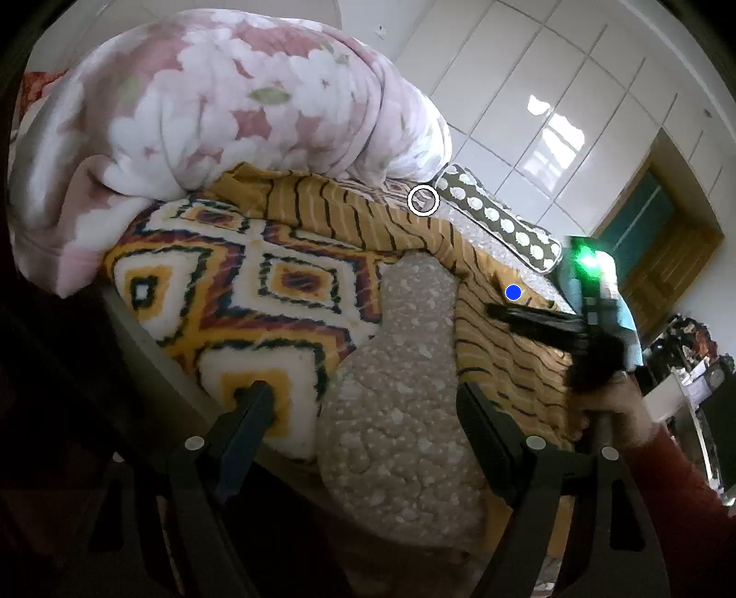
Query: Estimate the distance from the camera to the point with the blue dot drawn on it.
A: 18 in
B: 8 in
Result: A
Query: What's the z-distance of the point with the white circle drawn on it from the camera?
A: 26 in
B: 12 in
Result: A
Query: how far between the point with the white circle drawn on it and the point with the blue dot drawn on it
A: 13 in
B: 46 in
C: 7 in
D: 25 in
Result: A
